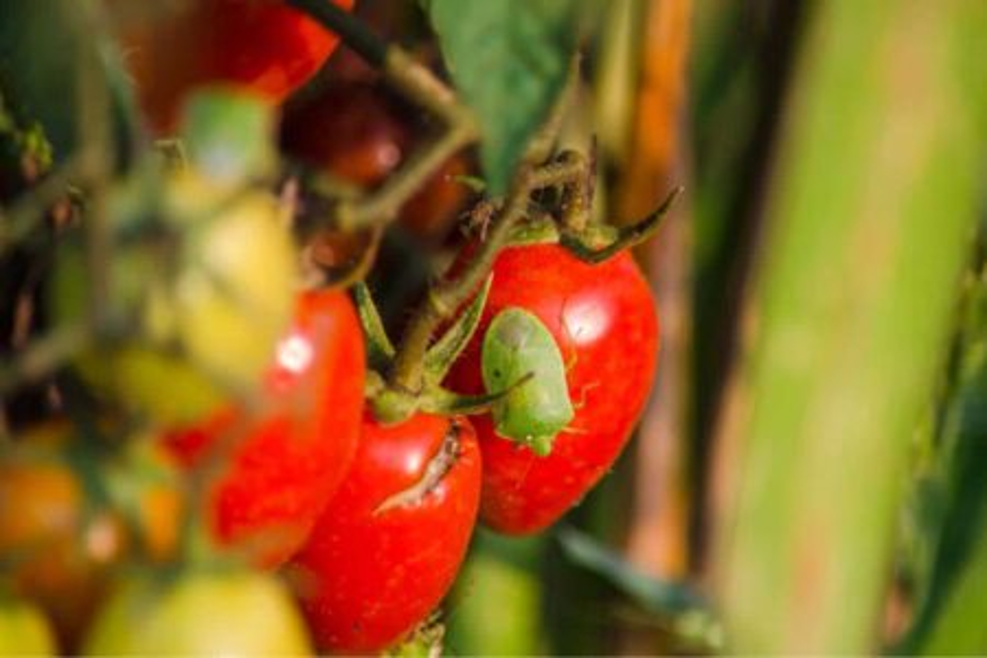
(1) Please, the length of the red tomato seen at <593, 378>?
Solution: 0.030 metres.
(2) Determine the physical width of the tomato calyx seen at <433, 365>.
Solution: 0.017 metres.
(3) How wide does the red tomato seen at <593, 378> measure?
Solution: 0.021 metres.
